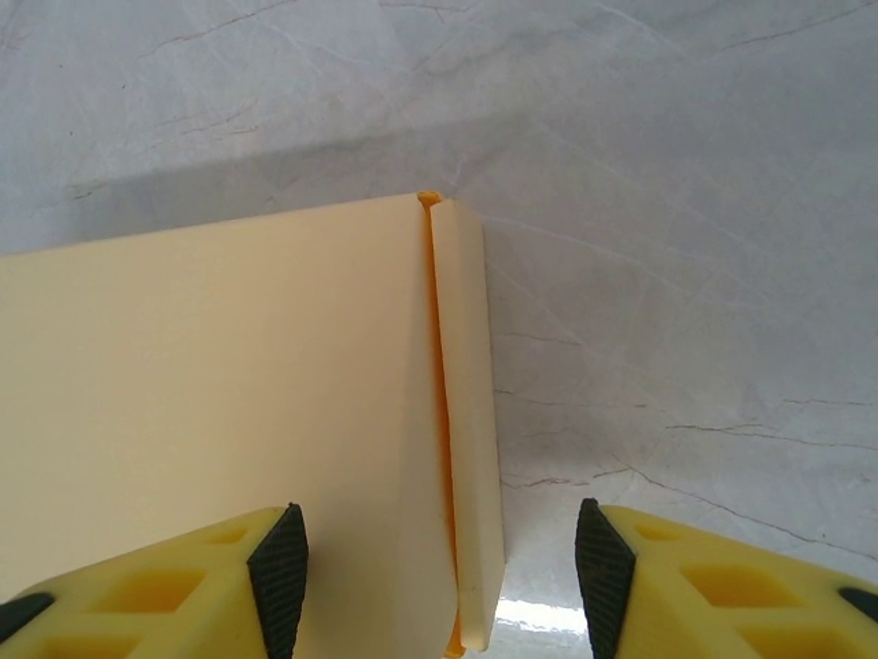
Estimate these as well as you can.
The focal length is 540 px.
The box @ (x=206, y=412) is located 5.8 cm from the end effector's fingertips.
